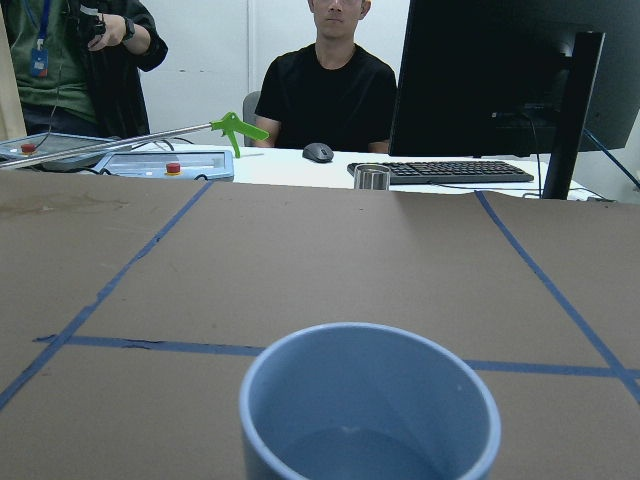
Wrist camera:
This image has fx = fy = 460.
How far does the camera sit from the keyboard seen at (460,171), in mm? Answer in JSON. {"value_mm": 1154}
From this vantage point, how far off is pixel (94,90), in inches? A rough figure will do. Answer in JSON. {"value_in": 62}
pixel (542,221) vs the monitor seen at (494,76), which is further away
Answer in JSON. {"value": "monitor seen at (494,76)"}
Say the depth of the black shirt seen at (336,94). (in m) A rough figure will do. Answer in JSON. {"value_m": 1.50}
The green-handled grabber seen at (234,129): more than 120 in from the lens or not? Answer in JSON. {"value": false}
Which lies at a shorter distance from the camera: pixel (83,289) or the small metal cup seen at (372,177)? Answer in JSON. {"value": "pixel (83,289)"}
